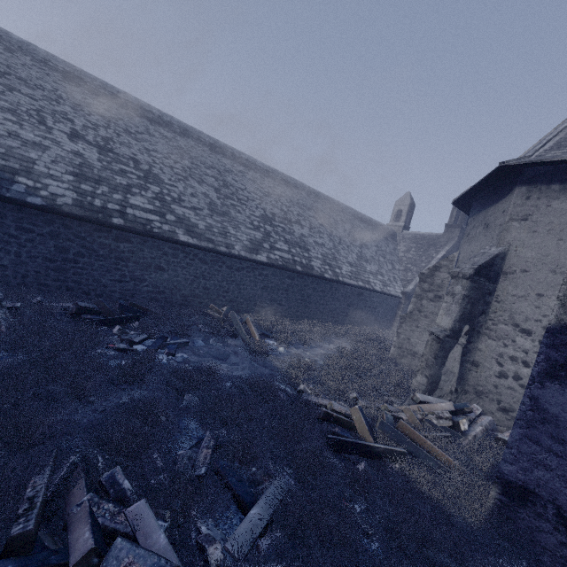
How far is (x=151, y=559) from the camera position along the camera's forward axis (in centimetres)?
224

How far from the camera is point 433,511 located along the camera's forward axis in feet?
12.4

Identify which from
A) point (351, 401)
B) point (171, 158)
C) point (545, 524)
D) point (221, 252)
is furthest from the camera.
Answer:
point (171, 158)

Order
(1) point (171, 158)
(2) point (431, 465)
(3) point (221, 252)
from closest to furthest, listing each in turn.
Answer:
1. (2) point (431, 465)
2. (3) point (221, 252)
3. (1) point (171, 158)

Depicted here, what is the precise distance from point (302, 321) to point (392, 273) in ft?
32.9

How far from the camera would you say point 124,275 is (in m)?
9.71

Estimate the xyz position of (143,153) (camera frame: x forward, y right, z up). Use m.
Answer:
(12.11, -6.00, 5.54)

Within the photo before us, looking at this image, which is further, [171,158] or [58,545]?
[171,158]

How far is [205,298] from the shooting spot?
11594 mm

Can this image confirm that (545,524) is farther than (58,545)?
Yes

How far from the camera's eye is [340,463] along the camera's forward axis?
424cm

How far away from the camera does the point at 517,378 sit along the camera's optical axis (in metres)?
7.39

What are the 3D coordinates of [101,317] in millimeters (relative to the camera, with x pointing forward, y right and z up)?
(7703, -4947, -927)

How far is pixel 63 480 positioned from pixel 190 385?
8.57 feet

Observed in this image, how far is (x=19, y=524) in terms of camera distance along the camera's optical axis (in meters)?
2.23

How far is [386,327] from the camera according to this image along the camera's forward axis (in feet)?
65.4

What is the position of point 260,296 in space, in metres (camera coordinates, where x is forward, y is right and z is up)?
(13.15, -1.09, -0.60)

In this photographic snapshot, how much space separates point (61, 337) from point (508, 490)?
8196 millimetres

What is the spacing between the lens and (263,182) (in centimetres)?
1769

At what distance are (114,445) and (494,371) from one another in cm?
899

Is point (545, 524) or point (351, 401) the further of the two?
point (351, 401)

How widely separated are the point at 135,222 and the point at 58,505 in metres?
8.52

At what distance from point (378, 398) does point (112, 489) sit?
580cm
